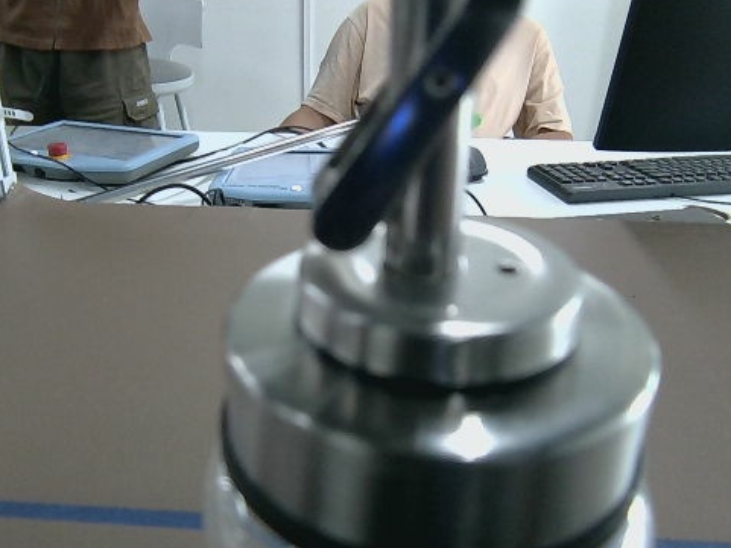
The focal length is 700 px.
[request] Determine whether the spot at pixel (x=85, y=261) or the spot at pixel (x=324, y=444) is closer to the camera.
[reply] spot at pixel (x=324, y=444)
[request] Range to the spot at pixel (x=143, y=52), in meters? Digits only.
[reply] 1.695
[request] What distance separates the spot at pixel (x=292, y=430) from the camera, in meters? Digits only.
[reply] 0.146
